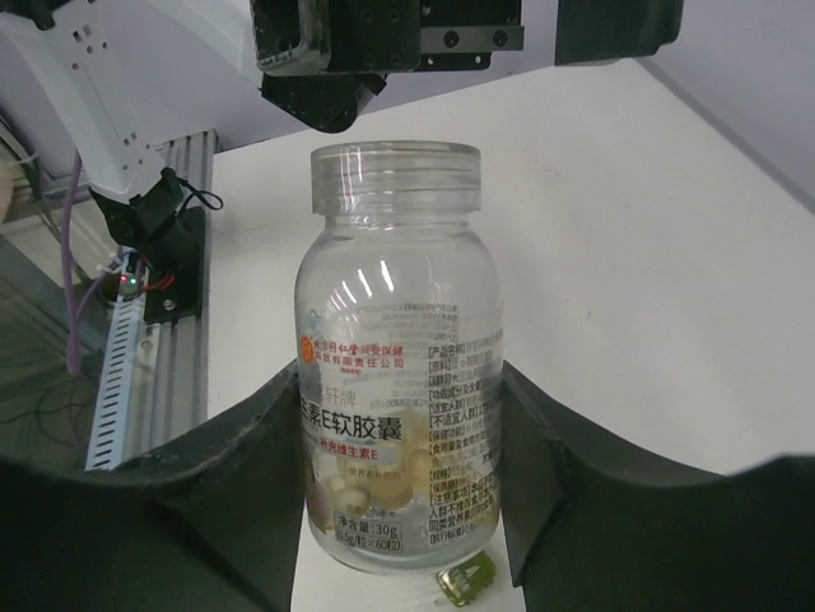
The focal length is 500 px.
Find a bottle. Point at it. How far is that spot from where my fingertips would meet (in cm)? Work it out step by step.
Where the fingertips would meet: at (404, 368), depth ≈ 14.9 cm
Bottle: at (400, 334), depth ≈ 10.3 cm
Ahead = object depth - fingertip depth = 10.3 - 14.9 = -4.6 cm
Right of the fingertips ≈ 0.0 cm
Down from the fingertips ≈ -1.2 cm
Straight-line distance = √(ahead² + right² + down²) = √((-4.6)² + 0.0² + (-1.2)²) = 4.8 cm
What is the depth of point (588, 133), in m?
0.70
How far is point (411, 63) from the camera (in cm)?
19.4
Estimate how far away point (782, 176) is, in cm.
62.5
